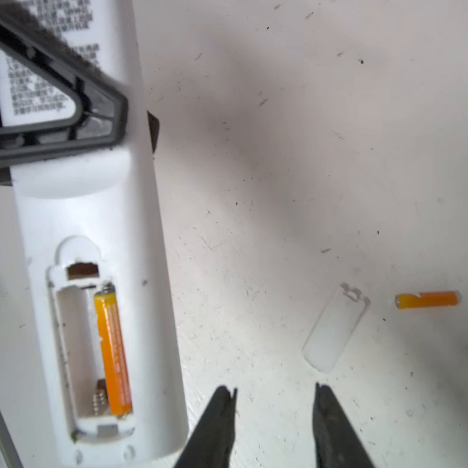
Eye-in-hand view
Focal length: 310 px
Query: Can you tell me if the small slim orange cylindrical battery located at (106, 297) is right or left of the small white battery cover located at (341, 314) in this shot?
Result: Left.
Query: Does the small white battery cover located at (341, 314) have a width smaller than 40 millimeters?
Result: Yes.
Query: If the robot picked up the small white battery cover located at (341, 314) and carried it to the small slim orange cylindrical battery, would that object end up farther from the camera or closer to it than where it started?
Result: Closer.
